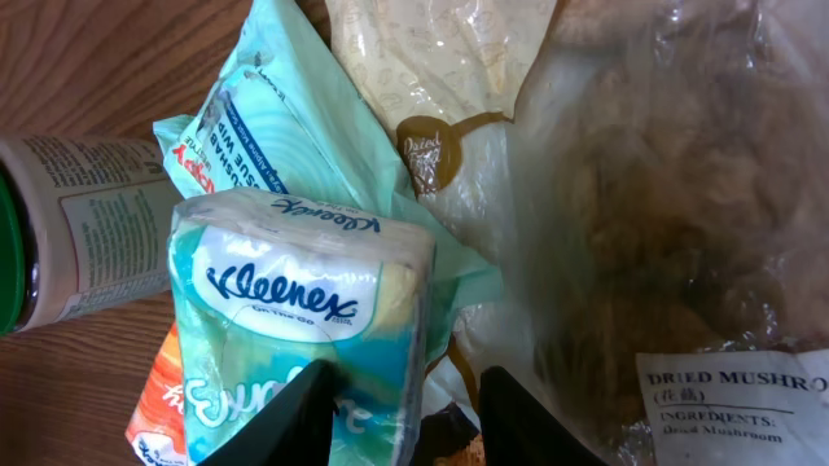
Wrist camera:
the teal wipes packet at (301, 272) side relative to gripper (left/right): Left.
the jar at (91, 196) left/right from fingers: Left 0.103 metres.
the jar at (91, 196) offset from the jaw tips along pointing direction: 0.054 metres.
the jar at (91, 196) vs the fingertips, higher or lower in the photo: Higher.
